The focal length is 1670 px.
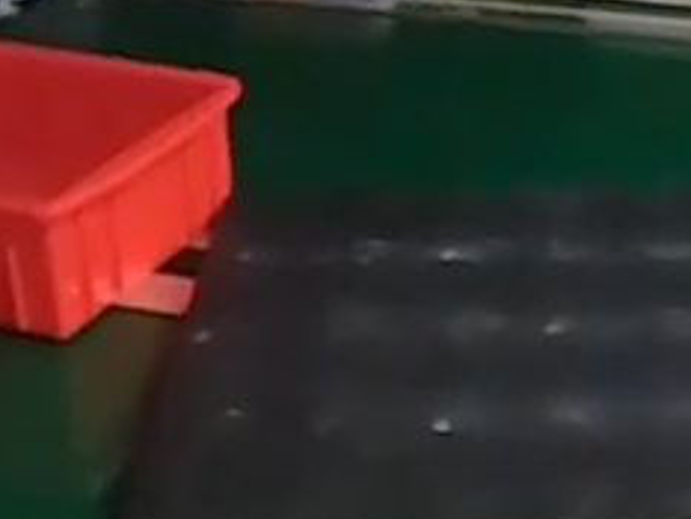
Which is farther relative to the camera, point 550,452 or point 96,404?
point 96,404

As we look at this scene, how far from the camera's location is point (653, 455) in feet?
2.561

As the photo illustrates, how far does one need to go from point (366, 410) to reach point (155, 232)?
0.710 feet

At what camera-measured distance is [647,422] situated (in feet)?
2.636

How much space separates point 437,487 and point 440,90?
78.3 cm

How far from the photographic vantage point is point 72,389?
0.972 metres

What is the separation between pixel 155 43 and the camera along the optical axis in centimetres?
156.9

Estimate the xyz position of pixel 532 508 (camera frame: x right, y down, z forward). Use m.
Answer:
(0.085, 0.114, 0.760)

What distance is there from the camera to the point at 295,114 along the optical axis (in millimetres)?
1559

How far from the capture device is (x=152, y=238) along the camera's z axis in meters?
0.990

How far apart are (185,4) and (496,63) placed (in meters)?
0.291

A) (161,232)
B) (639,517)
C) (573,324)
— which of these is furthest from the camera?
(161,232)

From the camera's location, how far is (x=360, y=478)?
786mm

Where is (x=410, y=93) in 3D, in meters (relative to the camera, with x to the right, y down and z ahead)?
(0.059, -0.150, 1.523)

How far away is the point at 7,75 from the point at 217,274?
1.027 ft

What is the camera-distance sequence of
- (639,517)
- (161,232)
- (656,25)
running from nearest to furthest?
(639,517) → (161,232) → (656,25)

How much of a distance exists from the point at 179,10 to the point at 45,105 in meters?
0.380

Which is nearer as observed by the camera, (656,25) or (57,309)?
(57,309)

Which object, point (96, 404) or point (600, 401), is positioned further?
point (96, 404)

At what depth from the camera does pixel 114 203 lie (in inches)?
37.04

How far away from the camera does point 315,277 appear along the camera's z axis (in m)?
0.951

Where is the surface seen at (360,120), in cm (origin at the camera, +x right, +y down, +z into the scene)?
(1.4, -12.6, 152.9)

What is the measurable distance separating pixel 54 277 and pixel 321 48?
26.03 inches
